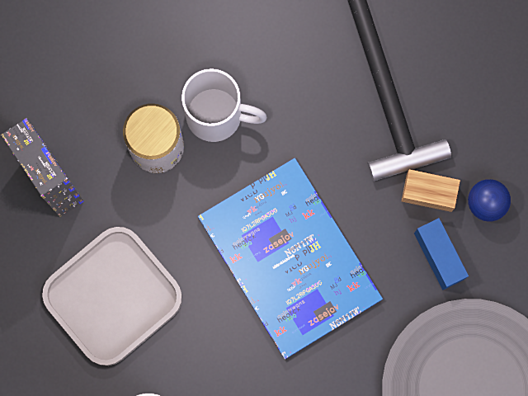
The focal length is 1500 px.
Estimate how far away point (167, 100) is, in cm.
206.3
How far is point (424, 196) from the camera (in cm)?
200.8
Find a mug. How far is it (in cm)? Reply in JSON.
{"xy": [215, 106], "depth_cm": 205.8}
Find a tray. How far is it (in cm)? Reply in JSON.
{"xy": [112, 296], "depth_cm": 201.7}
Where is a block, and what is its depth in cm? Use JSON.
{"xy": [431, 190], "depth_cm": 200.9}
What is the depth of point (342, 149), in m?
2.052
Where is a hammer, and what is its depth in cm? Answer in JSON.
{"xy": [391, 106], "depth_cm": 203.6}
